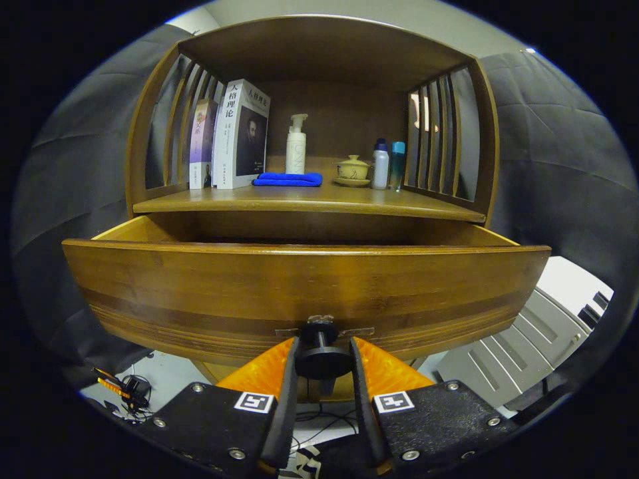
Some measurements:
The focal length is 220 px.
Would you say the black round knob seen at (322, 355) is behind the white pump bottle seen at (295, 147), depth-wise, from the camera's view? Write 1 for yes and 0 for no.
0

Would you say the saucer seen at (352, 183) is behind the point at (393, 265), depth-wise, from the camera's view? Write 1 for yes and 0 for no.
1

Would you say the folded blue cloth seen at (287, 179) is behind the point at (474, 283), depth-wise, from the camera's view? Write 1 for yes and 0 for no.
1

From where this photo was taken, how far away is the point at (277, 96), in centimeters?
51.8 centimeters

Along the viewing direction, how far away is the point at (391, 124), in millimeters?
574 millimeters

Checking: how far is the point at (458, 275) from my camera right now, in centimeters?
14.7 centimeters

